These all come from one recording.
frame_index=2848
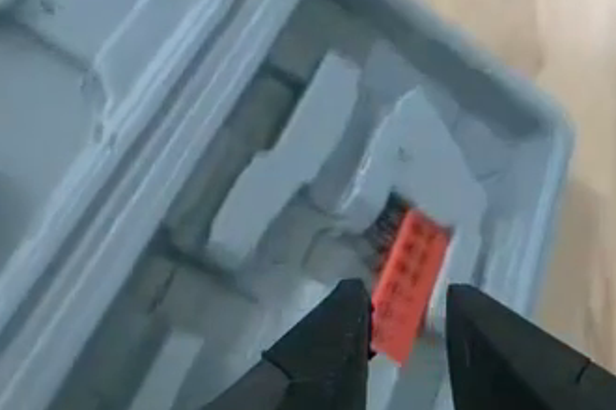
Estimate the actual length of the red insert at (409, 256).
0.046 m

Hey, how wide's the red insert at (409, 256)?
0.019 m

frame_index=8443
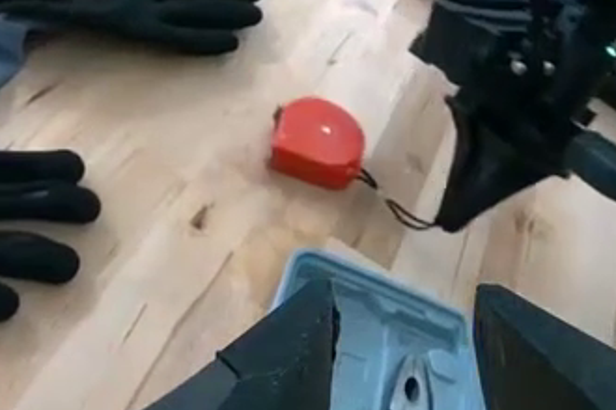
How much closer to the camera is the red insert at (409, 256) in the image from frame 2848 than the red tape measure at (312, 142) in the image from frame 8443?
0.195 m

